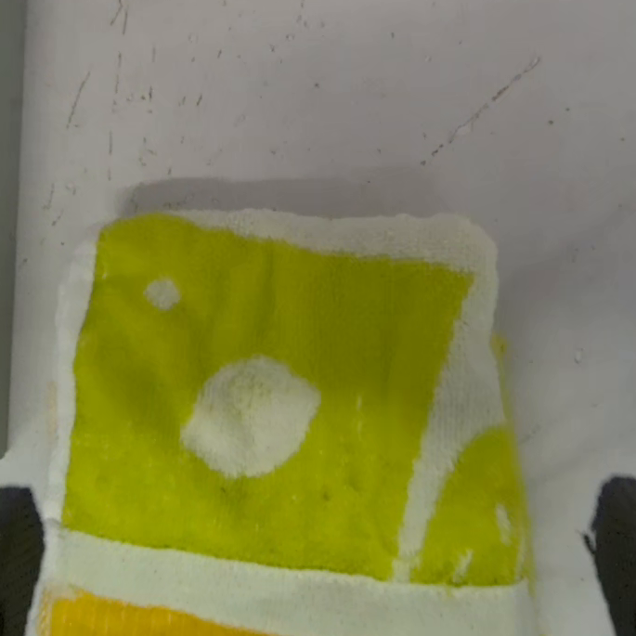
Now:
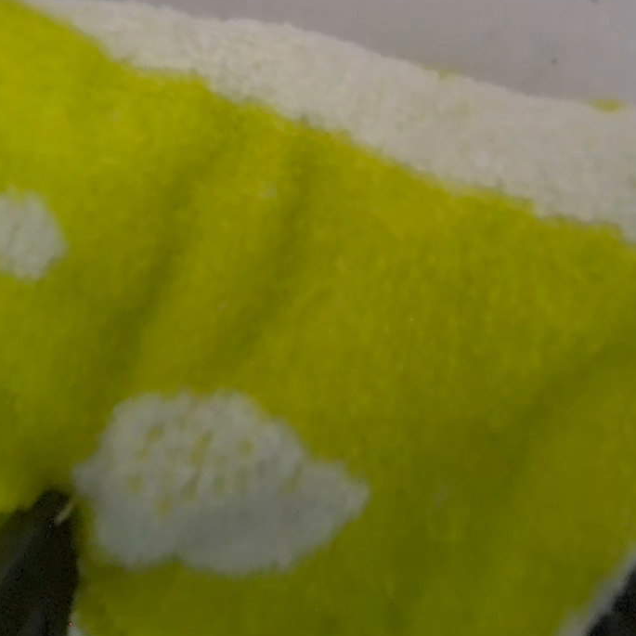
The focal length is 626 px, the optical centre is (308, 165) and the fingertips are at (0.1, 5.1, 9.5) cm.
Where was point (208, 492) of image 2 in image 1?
[258, 402]
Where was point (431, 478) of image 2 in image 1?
[343, 380]
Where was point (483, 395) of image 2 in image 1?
[355, 337]
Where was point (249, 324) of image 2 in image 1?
[260, 324]
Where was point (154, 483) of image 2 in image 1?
[236, 400]
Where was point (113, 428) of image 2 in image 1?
[215, 378]
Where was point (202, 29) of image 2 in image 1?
[230, 214]
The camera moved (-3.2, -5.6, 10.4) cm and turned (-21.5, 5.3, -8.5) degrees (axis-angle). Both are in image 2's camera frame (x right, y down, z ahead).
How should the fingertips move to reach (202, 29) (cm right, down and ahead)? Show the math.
In image 1: (230, 214)
Lens distortion: small, but non-square pixels can throw off triangulation
Depth by eye ≈ 8.4 cm
Right of the camera = (x − centre x) × depth / focal length = (202 − 308) × 8.4 / 626 = -1.4 cm
Down from the camera = (y − centre y) × depth / focal length = (29 − 165) × 8.4 / 626 = -1.8 cm
From the fingertips = (right, down, depth) − fingertips = (-1.4, -1.8, 8.4) − (0.1, 5.1, 9.5) = (-1.5, -6.9, -1.1) cm
Would closing now pinch that exact spot? no
